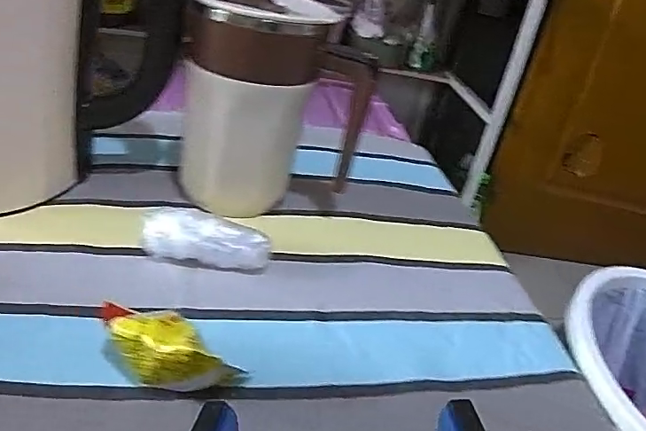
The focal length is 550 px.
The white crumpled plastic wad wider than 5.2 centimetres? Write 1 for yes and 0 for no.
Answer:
0
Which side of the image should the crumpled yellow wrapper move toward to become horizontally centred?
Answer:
right
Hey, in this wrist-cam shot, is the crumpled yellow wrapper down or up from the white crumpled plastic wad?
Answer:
down
